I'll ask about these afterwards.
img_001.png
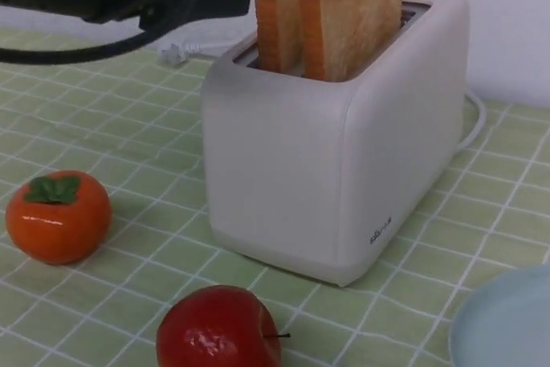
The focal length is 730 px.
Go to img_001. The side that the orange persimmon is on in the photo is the left.
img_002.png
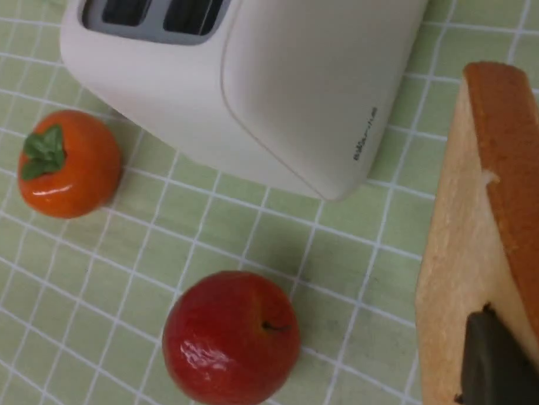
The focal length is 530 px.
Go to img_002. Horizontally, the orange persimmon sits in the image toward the left.
